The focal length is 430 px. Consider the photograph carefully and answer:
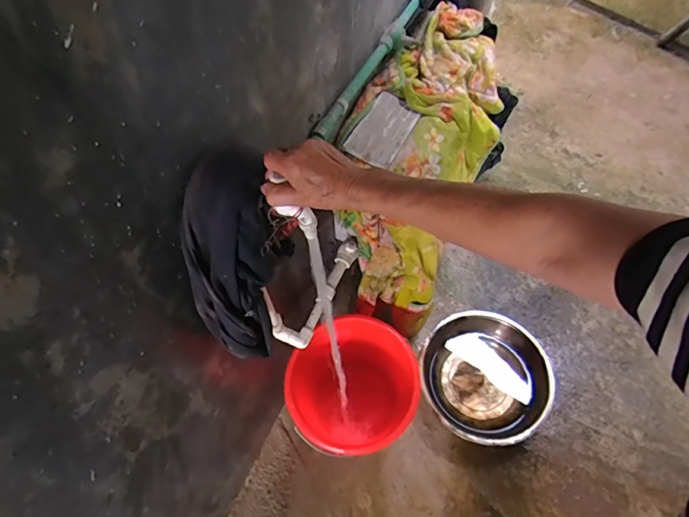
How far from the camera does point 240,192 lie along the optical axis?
0.48m

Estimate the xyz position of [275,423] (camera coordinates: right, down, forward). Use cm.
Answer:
(-19.5, 47.1, 123.1)

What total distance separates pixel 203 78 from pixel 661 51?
2.24 m

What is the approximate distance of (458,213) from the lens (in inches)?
13.75

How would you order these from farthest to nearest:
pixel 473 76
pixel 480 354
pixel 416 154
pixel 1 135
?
pixel 480 354 → pixel 473 76 → pixel 416 154 → pixel 1 135

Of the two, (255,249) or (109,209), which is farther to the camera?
(255,249)

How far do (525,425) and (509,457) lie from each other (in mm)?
95

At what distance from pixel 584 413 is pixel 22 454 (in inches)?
49.64

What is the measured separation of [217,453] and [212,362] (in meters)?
0.30

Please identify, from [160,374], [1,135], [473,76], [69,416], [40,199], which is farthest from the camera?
[473,76]

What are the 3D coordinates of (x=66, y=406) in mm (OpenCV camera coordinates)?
(-292, 155, 453)

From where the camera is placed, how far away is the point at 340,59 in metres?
0.77

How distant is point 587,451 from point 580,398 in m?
0.14

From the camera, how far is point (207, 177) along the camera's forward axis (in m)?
0.48

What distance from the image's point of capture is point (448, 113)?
0.93 meters

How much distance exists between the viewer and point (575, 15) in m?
2.25

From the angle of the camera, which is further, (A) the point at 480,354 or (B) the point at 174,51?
(A) the point at 480,354

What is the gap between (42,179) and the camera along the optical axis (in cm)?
34.1

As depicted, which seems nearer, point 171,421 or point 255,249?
point 255,249

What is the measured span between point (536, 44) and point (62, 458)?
97.56 inches

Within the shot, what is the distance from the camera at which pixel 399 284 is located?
39.13 inches

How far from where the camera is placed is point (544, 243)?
11.84 inches

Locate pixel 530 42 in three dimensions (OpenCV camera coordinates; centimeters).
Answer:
(94.0, -109.3, 218.9)
